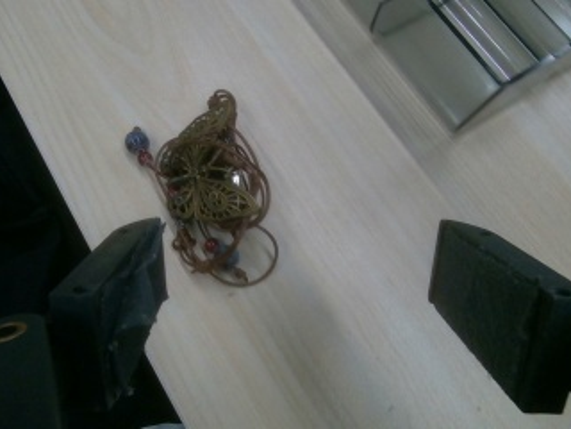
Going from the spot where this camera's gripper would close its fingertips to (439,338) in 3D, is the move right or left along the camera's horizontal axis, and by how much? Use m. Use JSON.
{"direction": "right", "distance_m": 0.059}

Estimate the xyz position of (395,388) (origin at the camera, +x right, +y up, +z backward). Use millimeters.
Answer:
(41, -66, -149)

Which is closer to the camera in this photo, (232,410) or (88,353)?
(88,353)

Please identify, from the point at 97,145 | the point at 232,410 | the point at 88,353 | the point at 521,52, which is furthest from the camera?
the point at 521,52

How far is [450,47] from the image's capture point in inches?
5.71

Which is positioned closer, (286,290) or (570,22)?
(286,290)

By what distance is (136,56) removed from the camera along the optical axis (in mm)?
177

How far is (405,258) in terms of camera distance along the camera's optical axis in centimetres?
16.3

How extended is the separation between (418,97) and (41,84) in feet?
0.57

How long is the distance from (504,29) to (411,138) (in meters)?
0.08

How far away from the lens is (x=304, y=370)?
0.15m

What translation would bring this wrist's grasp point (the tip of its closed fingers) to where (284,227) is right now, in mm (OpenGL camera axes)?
(-2, 1, -48)

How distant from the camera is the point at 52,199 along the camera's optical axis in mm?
261

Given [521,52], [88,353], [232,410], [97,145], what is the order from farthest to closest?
1. [521,52]
2. [97,145]
3. [232,410]
4. [88,353]

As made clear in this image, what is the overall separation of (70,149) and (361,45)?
0.14 metres

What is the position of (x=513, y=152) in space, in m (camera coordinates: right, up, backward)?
(0.103, 0.028, -0.182)

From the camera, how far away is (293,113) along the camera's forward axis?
0.18 meters

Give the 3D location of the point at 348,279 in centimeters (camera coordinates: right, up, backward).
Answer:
(2.5, -2.6, -15.8)

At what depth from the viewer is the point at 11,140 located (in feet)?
0.88

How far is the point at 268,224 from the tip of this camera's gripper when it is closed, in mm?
49

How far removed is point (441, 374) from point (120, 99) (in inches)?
6.94

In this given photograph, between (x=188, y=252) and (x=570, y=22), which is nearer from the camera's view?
(x=188, y=252)

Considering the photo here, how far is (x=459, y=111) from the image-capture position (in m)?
0.17

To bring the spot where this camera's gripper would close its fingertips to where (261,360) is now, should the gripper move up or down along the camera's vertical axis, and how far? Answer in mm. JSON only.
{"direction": "down", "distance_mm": 48}

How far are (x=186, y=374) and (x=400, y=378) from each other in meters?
0.08

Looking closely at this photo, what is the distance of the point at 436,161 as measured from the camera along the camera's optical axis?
177 millimetres

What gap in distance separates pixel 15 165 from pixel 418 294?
272 mm
